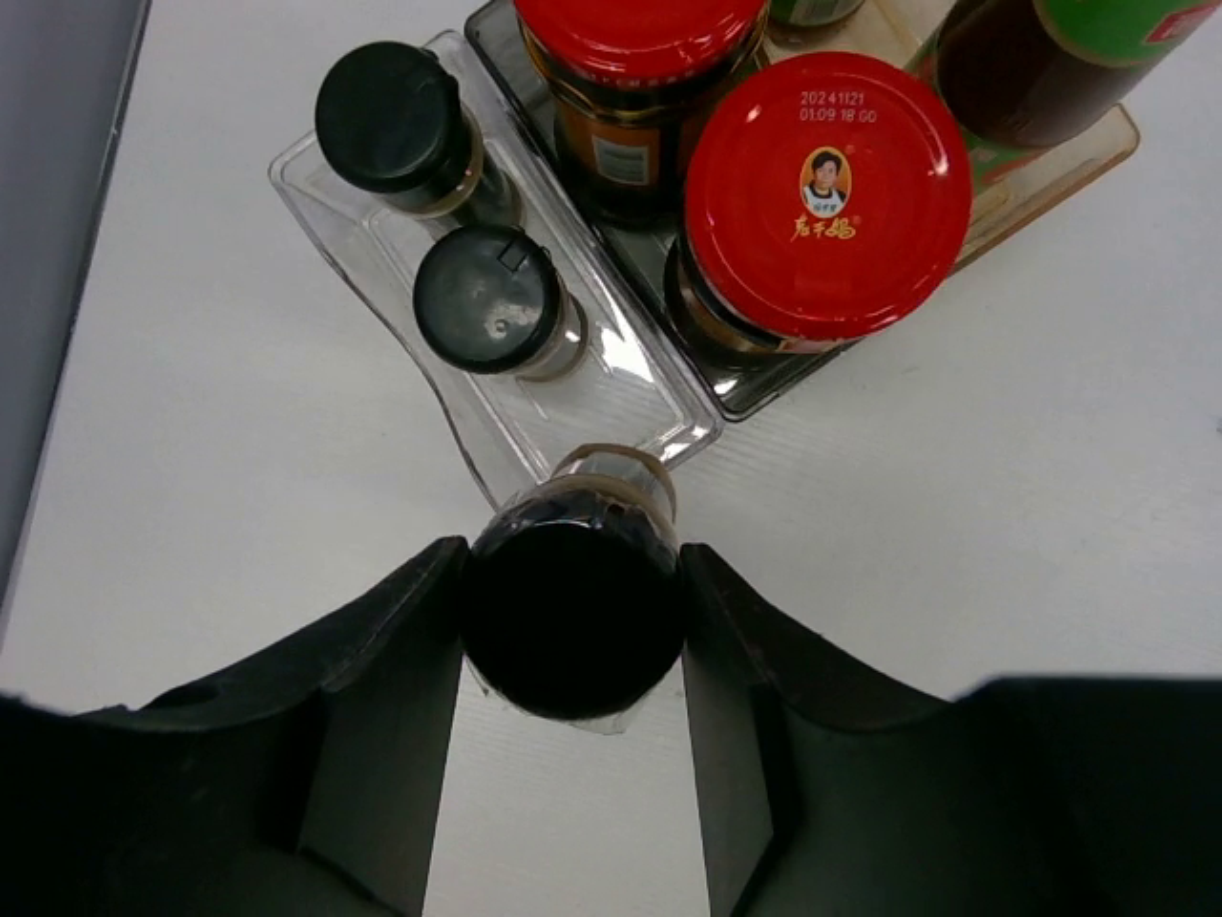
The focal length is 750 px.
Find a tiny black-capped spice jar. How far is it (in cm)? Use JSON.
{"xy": [396, 132], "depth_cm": 20.1}
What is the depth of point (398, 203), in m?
0.215
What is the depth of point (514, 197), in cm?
28.9
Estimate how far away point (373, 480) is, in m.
0.317
